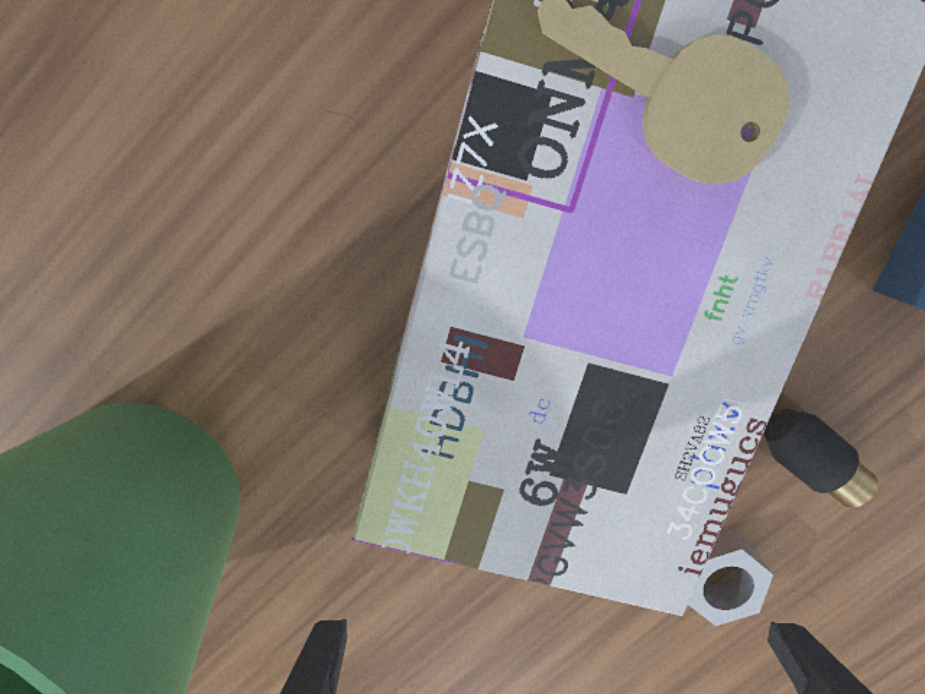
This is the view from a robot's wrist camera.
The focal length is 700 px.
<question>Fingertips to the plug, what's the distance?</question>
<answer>About 11.4 cm</answer>
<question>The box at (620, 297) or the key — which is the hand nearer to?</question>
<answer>The box</answer>
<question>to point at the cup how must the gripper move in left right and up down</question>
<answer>Left 9.3 cm, up 1.0 cm</answer>
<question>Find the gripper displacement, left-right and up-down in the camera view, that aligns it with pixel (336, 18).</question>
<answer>Left 5.2 cm, up 12.2 cm</answer>
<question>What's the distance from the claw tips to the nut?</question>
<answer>About 12.4 cm</answer>
